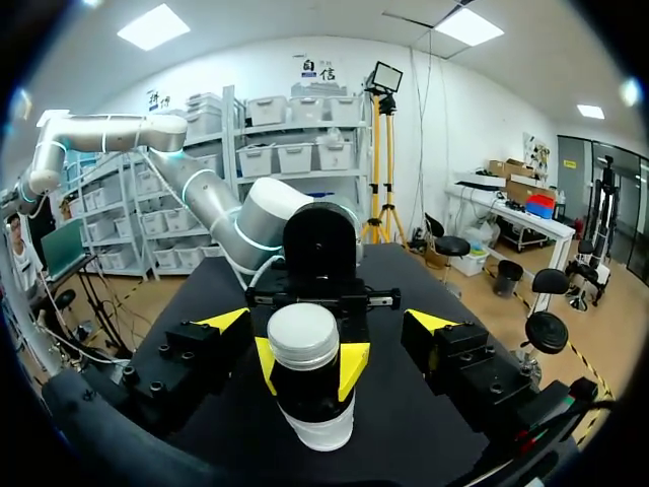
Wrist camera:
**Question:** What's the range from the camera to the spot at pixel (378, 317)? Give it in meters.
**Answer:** Its depth is about 0.384 meters.

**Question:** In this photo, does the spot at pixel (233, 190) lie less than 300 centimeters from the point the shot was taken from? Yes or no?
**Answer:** yes

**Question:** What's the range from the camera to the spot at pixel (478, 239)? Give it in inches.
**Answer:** Somewhere near 86.1 inches.

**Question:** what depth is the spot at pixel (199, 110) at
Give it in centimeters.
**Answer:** Its depth is about 126.4 centimeters.

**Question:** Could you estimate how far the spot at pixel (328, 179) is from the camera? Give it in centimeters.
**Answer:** 211.3 centimeters, roughly.

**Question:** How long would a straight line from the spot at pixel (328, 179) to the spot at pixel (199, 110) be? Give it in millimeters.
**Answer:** Around 1419 millimeters.

